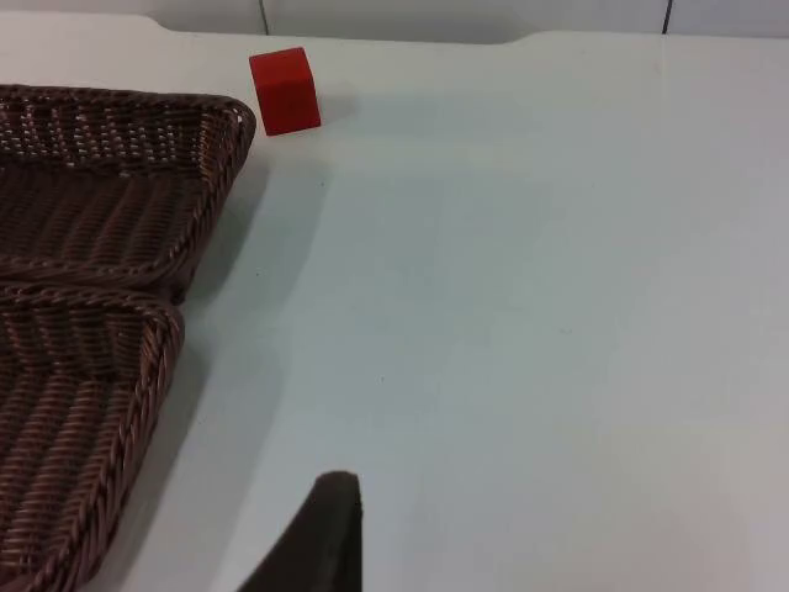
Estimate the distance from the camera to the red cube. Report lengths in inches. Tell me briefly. Looks like 24.6 inches.
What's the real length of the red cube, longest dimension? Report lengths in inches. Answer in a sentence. I'd put the red cube at 2.7 inches.
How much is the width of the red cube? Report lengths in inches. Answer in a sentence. I'd say 1.9 inches.
